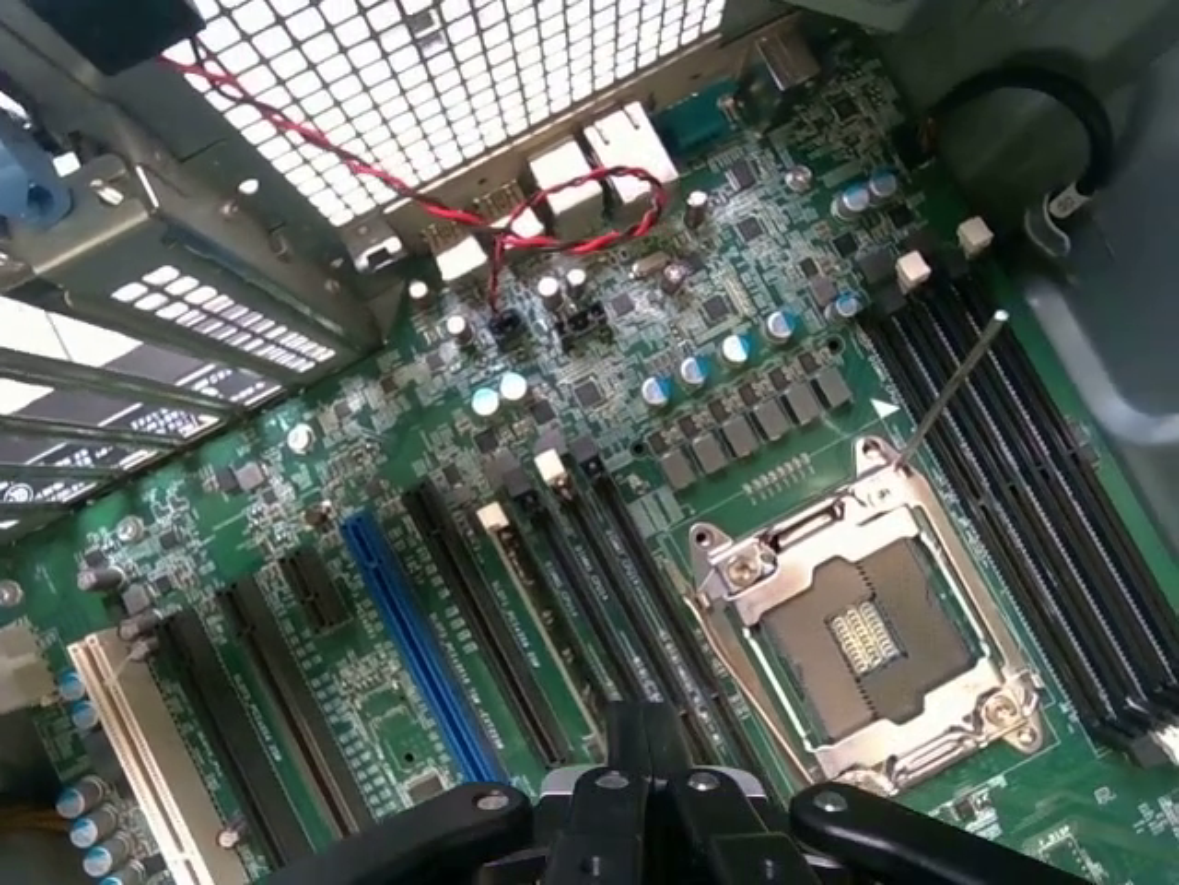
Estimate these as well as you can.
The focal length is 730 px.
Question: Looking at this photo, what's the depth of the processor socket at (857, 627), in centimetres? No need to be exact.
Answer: Roughly 21 cm.

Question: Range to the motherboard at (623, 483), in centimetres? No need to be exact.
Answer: 22 cm or so.

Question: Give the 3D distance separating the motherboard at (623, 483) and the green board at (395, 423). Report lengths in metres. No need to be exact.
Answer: 0.07 m

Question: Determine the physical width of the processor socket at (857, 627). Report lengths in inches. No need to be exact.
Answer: I'd say 3 in.

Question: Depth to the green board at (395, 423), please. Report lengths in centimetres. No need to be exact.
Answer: Roughly 22 cm.

